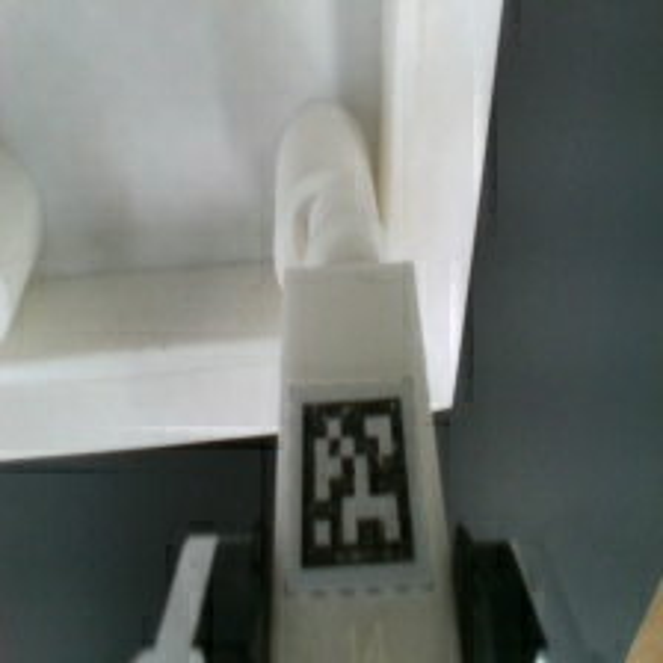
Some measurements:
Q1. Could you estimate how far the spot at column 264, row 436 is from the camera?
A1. About 0.217m.

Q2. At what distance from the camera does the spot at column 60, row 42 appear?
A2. About 0.143m.

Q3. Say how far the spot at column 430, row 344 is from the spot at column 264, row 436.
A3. About 0.087m.

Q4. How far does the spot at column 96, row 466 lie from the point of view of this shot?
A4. About 0.217m.

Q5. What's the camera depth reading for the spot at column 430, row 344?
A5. About 0.167m.

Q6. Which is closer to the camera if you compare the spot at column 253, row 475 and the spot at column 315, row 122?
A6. The spot at column 315, row 122.

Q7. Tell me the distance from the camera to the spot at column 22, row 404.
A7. About 0.164m.

